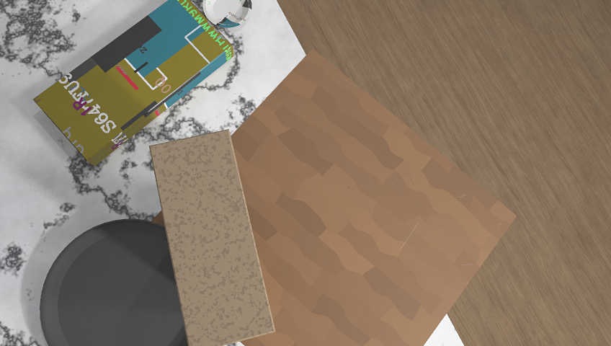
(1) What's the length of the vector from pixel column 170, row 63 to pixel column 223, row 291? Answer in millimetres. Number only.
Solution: 329
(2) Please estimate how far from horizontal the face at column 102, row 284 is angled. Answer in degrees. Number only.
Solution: 0
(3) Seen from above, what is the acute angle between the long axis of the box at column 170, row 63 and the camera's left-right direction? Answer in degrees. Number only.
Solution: 43
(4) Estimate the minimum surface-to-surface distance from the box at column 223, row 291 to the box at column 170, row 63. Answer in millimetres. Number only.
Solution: 107
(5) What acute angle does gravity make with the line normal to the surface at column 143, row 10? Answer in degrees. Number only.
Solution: 0
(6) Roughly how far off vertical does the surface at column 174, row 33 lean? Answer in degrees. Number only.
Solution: 90
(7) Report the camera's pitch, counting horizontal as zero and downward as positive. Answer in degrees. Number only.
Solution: 77
